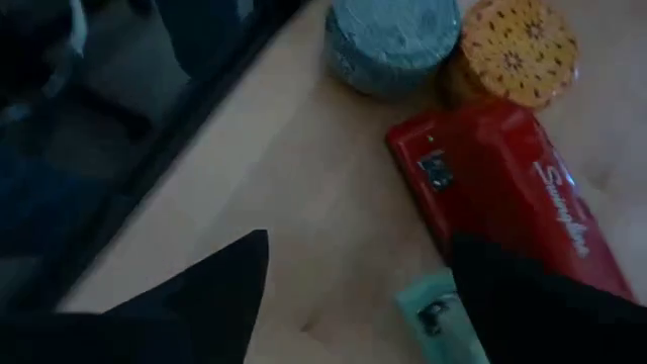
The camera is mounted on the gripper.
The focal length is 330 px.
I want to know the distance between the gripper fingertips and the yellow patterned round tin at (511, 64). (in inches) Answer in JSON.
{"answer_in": 4.5}

